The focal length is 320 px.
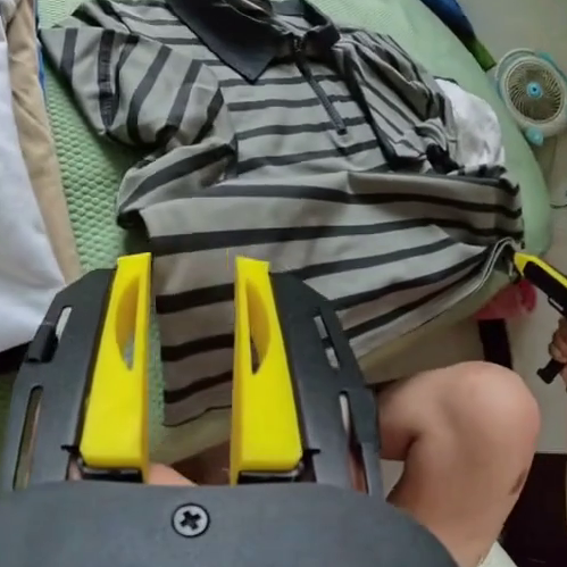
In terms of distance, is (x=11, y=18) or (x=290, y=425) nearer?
(x=290, y=425)

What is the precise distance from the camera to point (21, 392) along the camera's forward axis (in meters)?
0.06

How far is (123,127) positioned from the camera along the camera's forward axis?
0.21 m

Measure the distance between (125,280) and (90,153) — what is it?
0.597 ft

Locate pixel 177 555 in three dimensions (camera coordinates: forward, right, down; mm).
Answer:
(39, -14, 45)

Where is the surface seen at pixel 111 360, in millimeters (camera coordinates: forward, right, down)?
(73, -44, 21)

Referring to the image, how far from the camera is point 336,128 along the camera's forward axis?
355mm

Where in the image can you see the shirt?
(284, 180)

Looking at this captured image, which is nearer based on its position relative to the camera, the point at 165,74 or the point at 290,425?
the point at 290,425

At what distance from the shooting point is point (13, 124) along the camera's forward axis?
0.374 ft

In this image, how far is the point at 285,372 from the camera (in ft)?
0.28

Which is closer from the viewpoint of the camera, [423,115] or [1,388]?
[1,388]

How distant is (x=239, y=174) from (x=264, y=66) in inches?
5.94

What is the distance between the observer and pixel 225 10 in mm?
282

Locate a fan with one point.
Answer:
[538, 96]

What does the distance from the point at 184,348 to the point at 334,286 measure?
13.4 centimetres

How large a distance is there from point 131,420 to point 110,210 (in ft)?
0.66

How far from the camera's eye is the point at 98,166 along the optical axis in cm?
21.1

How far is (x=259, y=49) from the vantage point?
30.9cm
